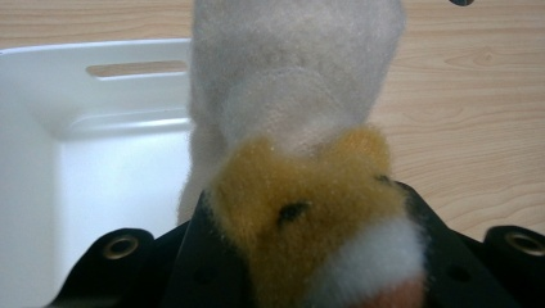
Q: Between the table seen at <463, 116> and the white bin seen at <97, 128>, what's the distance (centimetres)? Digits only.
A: 39.5
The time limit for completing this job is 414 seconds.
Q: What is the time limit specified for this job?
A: The specified time limit is 414 seconds.
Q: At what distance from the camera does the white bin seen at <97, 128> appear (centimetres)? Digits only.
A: 25.6
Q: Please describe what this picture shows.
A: A fuzzy plush toy with a golden-brown head and a pale beige section is held close to the camera by a black gripper, above a light wooden surface with a white plastic bin on the left.
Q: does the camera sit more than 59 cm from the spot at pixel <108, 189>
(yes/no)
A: no
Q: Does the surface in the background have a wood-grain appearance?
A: Yes, it does.
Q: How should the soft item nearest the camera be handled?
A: It should be held with a gentle but secure grip, as it is soft and deforms easily.
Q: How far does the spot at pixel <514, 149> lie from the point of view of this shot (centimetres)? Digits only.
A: 33.0
